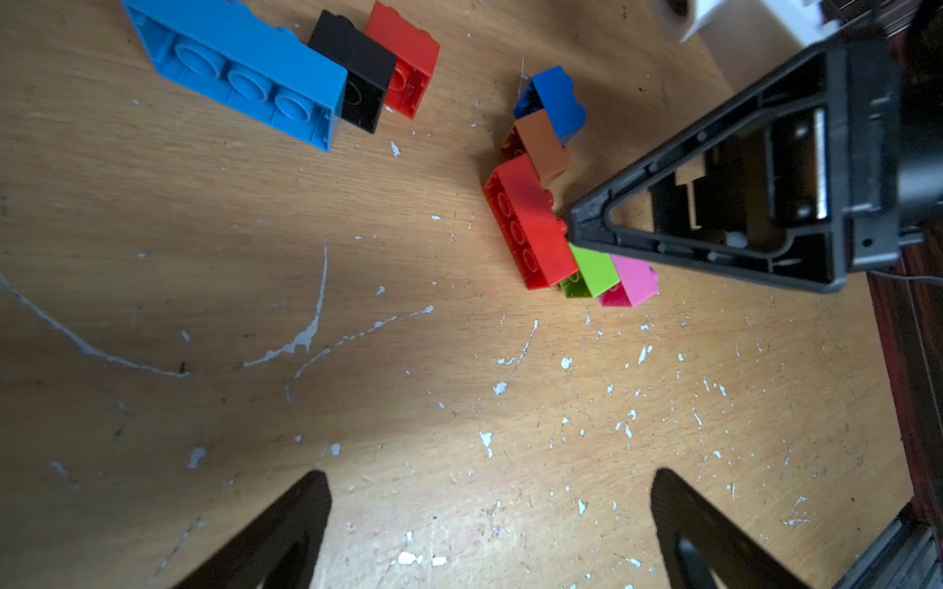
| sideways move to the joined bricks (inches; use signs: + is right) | 1 |
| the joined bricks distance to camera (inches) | 7 |
